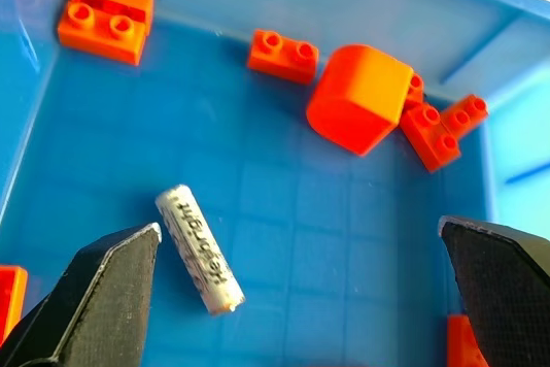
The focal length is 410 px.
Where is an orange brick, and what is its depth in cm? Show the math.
Location: (287, 59)
Opposite edges: (251, 47), (316, 66)
Size in the image = √((316 − 251)² + (66 − 47)²) = 68 px
Physical size ≈ 3.1 cm
Distance from the camera = focal length × physical size ÷ size in the image = 410 × 3.1 ÷ 68 = 18.7 cm
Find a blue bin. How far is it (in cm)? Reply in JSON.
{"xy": [61, 141], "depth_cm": 15.3}
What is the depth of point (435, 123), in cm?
19.0
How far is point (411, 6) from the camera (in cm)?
16.1
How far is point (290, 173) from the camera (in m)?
0.180
